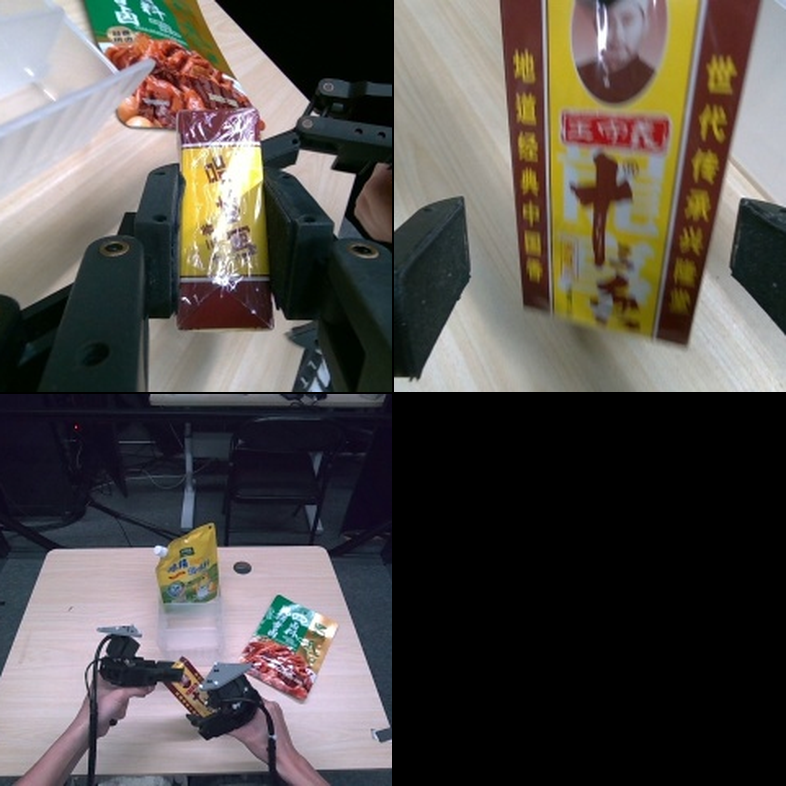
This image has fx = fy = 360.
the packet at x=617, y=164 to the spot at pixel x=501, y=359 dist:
11 centimetres
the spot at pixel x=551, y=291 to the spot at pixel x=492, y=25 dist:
20 centimetres
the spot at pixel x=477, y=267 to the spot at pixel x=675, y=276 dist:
10 centimetres
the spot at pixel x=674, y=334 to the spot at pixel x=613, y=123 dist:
7 centimetres
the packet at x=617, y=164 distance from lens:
10 centimetres
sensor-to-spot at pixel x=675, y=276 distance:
11 centimetres
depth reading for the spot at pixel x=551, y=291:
12 centimetres
